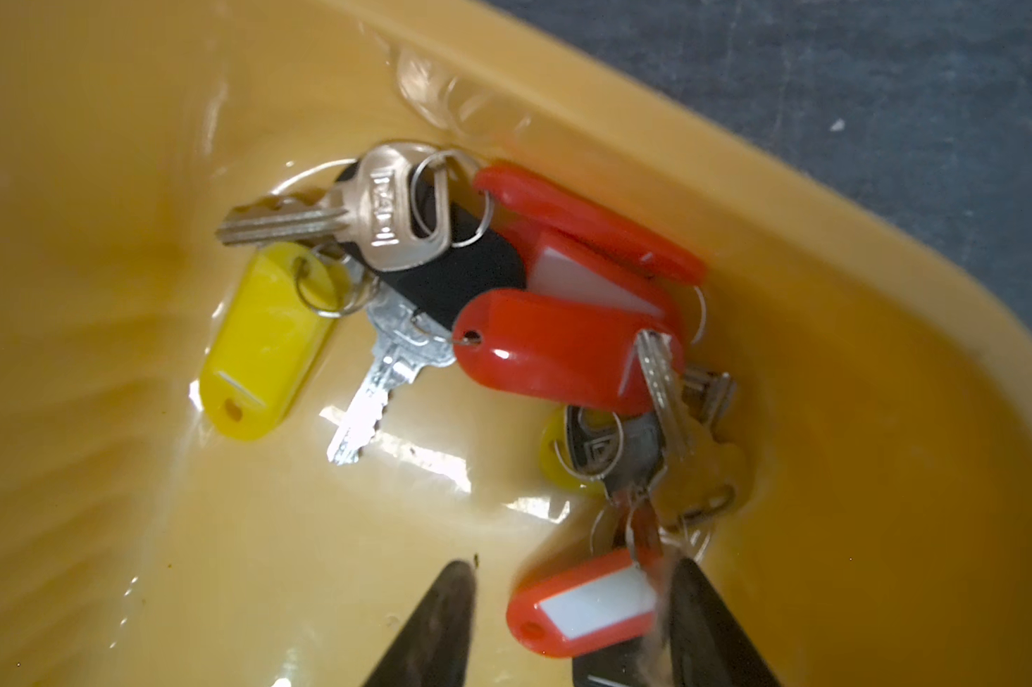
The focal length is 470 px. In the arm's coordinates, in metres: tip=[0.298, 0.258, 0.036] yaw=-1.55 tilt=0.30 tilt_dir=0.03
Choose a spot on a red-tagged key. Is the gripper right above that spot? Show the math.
Red-tagged key: at (544, 347)
Spot straight below the gripper: (574, 504)
Offset right in the picture ≈ -0.006 m
Offset up in the picture ≈ 0.041 m
Picture right, in the arm's axes = (cos(yaw), sin(yaw)) = (cos(-1.55), sin(-1.55)) = (0.021, -1.000)
Picture up, in the arm's axes = (-sin(yaw), cos(yaw)) = (1.000, 0.021)
Move = offset right * picture right + offset up * picture up = -0.006 * (0.021, -1.000) + 0.041 * (1.000, 0.021) = (0.041, 0.007) m
Goal = tip + move = (0.298, 0.258) + (0.041, 0.007) = (0.339, 0.265) m
Length of the move = sqrt(0.041^2 + 0.007^2) = 0.042 m
Lined up (within 0.02 m)? 0.042 >= 0.02, so no
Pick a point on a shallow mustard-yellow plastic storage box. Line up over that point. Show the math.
Shallow mustard-yellow plastic storage box: at (70, 535)
Spot straight below the gripper: (574, 504)
Offset right in the picture ≈ -0.116 m
Offset up in the picture ≈ -0.004 m
Picture right, in the arm's axes = (cos(yaw), sin(yaw)) = (cos(-1.55), sin(-1.55)) = (0.021, -1.000)
Picture up, in the arm's axes = (-sin(yaw), cos(yaw)) = (1.000, 0.021)
Move = offset right * picture right + offset up * picture up = -0.116 * (0.021, -1.000) + (-0.004) * (1.000, 0.021) = (-0.006, 0.116) m
Goal = tip + move = (0.298, 0.258) + (-0.006, 0.116) = (0.292, 0.374) m
Length of the move = sqrt((-0.006)^2 + 0.116^2) = 0.116 m
Lined up to begin with (within 0.02 m)? 0.116 >= 0.02, so no
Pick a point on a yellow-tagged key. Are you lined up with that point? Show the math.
Yellow-tagged key: at (268, 344)
Spot straight below the gripper: (574, 504)
Offset right in the picture ≈ -0.067 m
Offset up in the picture ≈ 0.039 m
Picture right, in the arm's axes = (cos(yaw), sin(yaw)) = (cos(-1.55), sin(-1.55)) = (0.021, -1.000)
Picture up, in the arm's axes = (-sin(yaw), cos(yaw)) = (1.000, 0.021)
Move = offset right * picture right + offset up * picture up = -0.067 * (0.021, -1.000) + 0.039 * (1.000, 0.021) = (0.038, 0.068) m
Goal = tip + move = (0.298, 0.258) + (0.038, 0.068) = (0.336, 0.326) m
Length of the move = sqrt(0.038^2 + 0.068^2) = 0.078 m
Lined up (within 0.02 m)? 0.078 >= 0.02, so no
